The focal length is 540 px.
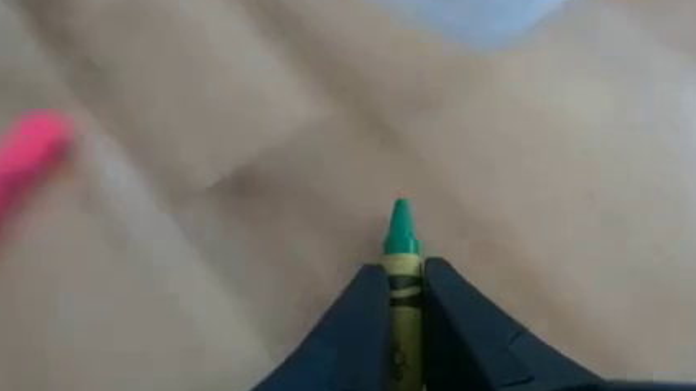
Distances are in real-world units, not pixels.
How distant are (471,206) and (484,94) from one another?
2.6 cm

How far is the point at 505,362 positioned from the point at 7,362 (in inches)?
3.24

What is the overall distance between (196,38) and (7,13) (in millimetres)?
43

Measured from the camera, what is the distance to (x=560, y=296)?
98 millimetres

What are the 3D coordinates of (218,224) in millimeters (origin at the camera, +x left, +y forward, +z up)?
(25, 101, -5)

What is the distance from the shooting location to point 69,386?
9.0 centimetres

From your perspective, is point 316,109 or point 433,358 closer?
point 433,358

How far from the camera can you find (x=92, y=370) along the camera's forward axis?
91mm

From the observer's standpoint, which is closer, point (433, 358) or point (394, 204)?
point (433, 358)

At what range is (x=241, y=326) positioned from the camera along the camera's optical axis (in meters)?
0.10

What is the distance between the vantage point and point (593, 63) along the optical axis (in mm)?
117

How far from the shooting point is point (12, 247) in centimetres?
9.9

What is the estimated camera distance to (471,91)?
0.374ft

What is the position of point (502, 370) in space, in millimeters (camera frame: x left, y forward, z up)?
(-18, 63, -21)

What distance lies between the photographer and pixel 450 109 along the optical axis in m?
0.11

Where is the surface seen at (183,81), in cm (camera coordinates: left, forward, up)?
(3.5, 11.3, 2.4)

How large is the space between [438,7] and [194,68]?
56mm

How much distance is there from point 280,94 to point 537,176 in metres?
0.06

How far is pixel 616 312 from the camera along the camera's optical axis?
0.10 metres

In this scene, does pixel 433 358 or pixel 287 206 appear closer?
pixel 433 358
